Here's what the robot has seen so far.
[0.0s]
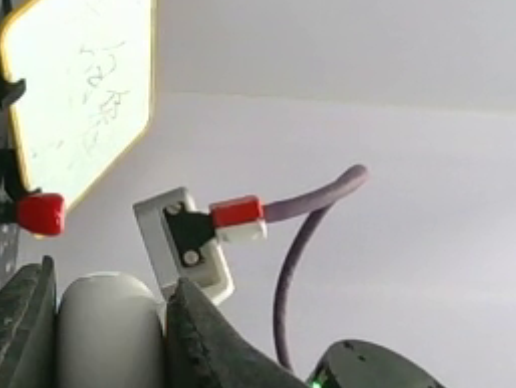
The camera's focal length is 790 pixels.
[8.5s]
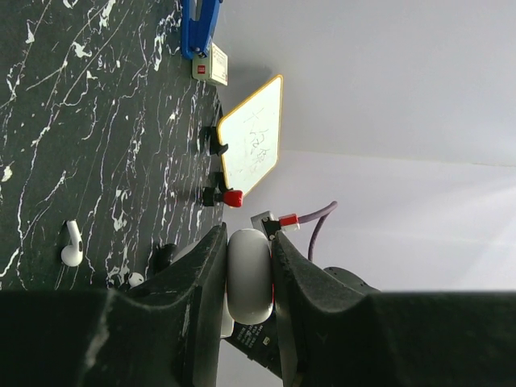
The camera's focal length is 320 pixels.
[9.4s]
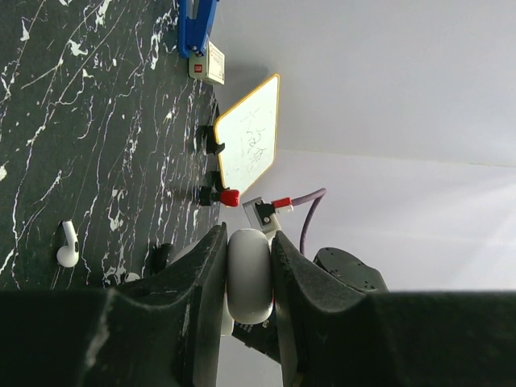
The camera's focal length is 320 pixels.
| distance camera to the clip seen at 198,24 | 444 mm |
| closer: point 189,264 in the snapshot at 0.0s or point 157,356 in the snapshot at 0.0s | point 157,356 in the snapshot at 0.0s |
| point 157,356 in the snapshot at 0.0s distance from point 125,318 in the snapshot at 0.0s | 8 mm |
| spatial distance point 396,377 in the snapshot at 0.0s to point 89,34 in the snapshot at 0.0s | 519 mm |
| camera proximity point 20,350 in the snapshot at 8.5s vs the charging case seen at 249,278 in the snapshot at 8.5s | point 20,350 in the snapshot at 8.5s |
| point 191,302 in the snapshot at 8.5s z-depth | 72 mm |
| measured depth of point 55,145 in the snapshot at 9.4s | 213 mm |
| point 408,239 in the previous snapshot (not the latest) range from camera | 843 mm |
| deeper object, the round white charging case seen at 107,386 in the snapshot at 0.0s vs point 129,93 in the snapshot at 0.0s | point 129,93 in the snapshot at 0.0s |
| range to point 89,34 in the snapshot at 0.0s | 699 mm |
